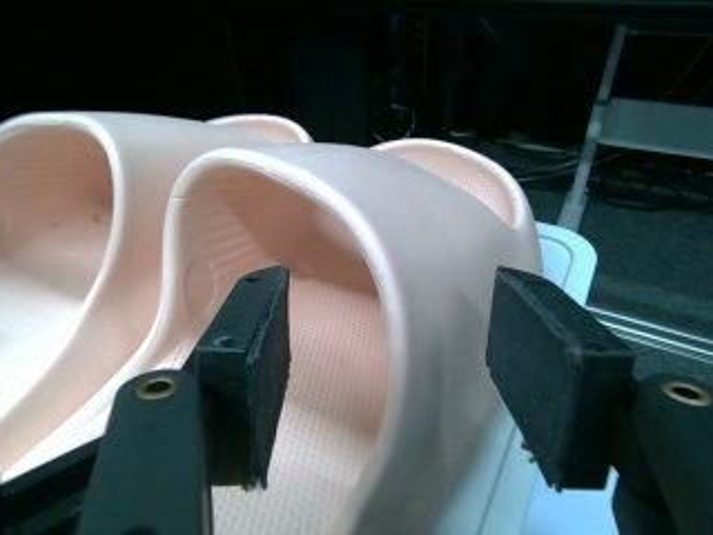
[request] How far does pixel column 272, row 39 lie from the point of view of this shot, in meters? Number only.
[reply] 1.38
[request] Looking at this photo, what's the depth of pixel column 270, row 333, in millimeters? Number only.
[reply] 80
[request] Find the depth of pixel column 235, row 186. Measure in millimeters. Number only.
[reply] 148
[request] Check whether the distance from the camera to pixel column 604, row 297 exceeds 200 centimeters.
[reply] No
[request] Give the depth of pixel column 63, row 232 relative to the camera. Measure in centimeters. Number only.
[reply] 21
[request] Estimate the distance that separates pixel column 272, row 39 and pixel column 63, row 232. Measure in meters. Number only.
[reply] 1.34
